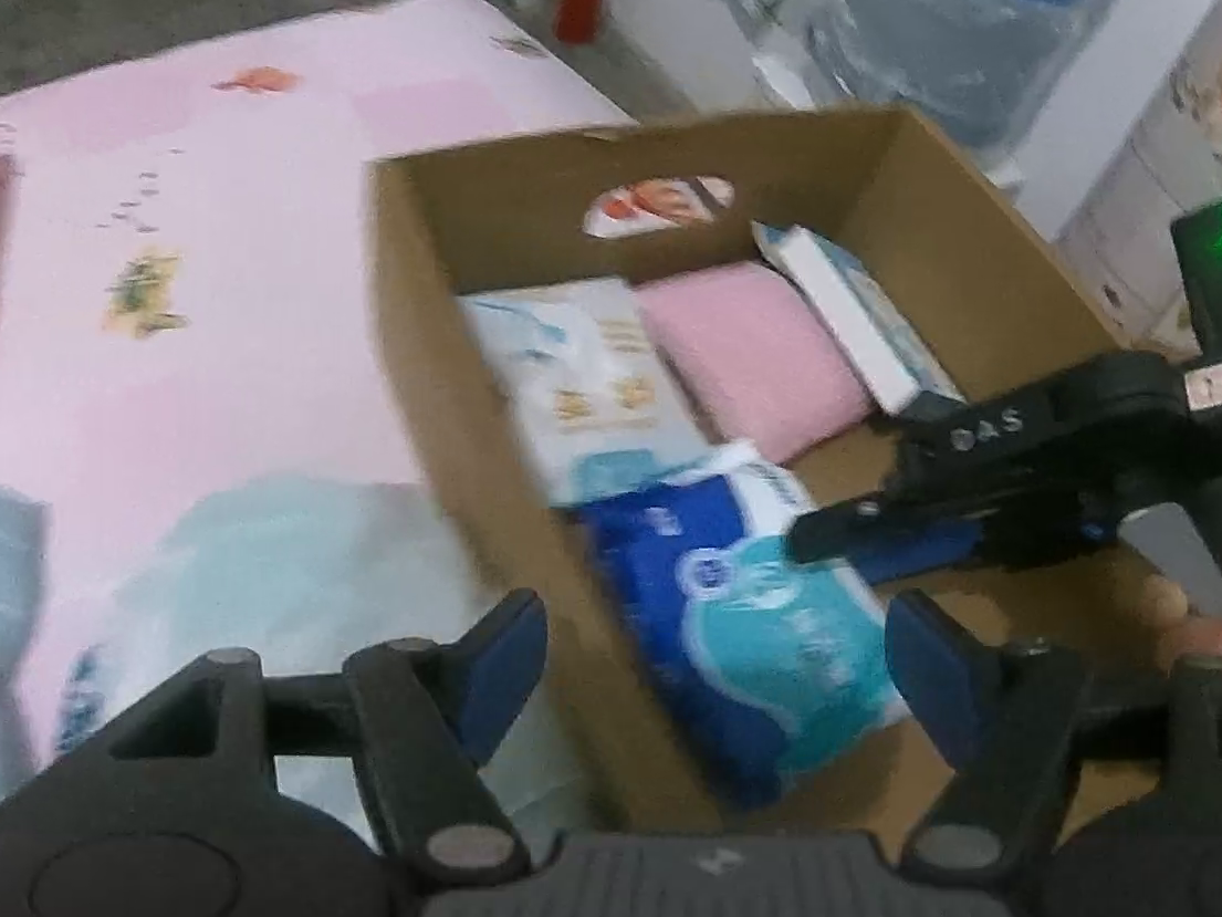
Question: Looking at this photo, is the cardboard box near x=483, y=216 or the pink plush near x=772, y=381 farther from where the picture was taken? Use a full sentence.
Answer: Between the cardboard box near x=483, y=216 and the pink plush near x=772, y=381, the greater distance from the camera belongs to the pink plush.

Question: Taking depth into account, what's the distance between the cardboard box near x=483, y=216 and the pink plush near x=772, y=381? Use a full sentence.
Answer: Between the cardboard box near x=483, y=216 and the pink plush near x=772, y=381, the distance is 0.16 metres.

Question: What's the minimum gripper opening that fits around the pink plush near x=772, y=381? Use a full sentence.
Answer: The estimated width of the pink plush near x=772, y=381 is 0.11 metres.

